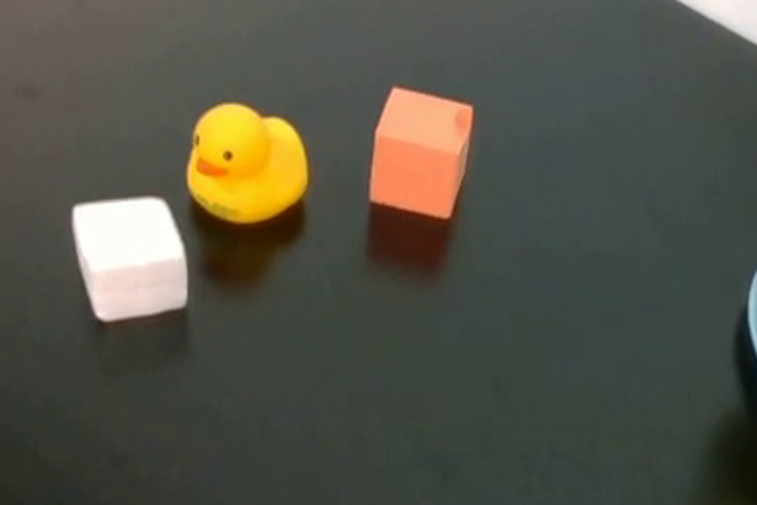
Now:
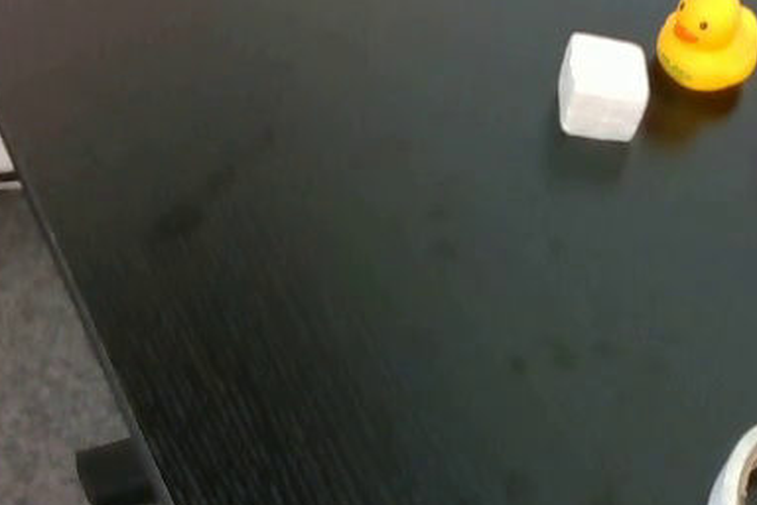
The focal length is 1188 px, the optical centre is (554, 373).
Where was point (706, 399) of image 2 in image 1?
out of view
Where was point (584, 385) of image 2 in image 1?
out of view
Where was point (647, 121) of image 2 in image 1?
[207, 269]
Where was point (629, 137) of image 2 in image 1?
[183, 301]
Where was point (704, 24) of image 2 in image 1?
[229, 154]
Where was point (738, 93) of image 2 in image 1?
[301, 210]
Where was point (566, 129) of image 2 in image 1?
[101, 315]
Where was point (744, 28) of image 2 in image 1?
[277, 143]
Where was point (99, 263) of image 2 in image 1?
out of view
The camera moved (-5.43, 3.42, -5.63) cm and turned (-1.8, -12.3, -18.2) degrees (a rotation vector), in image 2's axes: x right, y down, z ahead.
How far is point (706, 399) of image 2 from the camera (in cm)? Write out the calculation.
Same point in image 1: out of view, so can't triangulate
Estimated depth ≈ 42.7 cm
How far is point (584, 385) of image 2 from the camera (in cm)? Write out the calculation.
Same point in image 1: out of view, so can't triangulate
Estimated depth ≈ 41.8 cm
